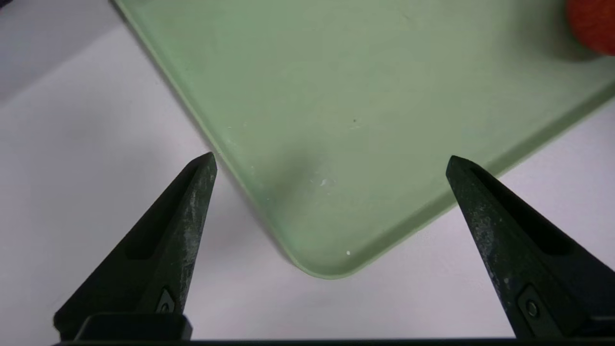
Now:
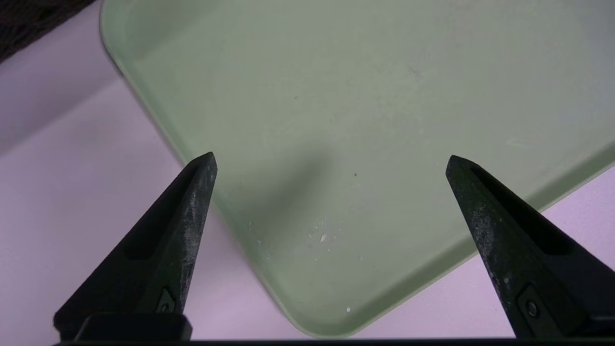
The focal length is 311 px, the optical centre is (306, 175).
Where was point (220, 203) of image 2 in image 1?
[223, 149]
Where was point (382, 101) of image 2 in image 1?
[380, 49]
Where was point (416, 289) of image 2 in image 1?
[413, 231]
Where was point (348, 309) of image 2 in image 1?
[347, 252]
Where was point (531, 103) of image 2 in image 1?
[523, 51]
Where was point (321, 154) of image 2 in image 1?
[321, 101]
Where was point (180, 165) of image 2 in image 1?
[183, 112]
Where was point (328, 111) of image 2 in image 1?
[328, 58]
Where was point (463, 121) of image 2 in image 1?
[458, 69]
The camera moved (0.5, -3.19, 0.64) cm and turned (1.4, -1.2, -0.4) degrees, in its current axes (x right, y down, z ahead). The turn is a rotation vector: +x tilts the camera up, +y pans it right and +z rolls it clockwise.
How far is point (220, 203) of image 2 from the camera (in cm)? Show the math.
Match in image 1: (223, 149)
Lens distortion: small
With the camera's turn undone = (223, 149) rotated by (-1.4, 1.2, 0.4) degrees = (230, 156)
Parallax in y = 156 − 203 = -47 px
Pixels from centre = 156 − 175 = -19 px
Depth = (focal length × move down − pixels from centre × move ahead) ÷ parallax = (311 × (-3.19) − (-19) × 0.64) ÷ (-47) = (-992.09 − (-12.16)) ÷ (-47) = -979.93 ÷ (-47) = 20.8 cm
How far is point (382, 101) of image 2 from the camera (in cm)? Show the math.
Match in image 1: (380, 49)
Lens distortion: small
With the camera's turn undone = (380, 49) rotated by (-1.4, 1.2, 0.4) degrees = (387, 58)
Parallax in y = 58 − 101 = -43 px
Pixels from centre = 58 − 175 = -117 px
Depth = (focal length × move down − pixels from centre × move ahead) ÷ parallax = (311 × (-3.19) − (-117) × 0.64) ÷ (-43) = (-992.09 − (-74.88)) ÷ (-43) = -917.21 ÷ (-43) = 21.3 cm
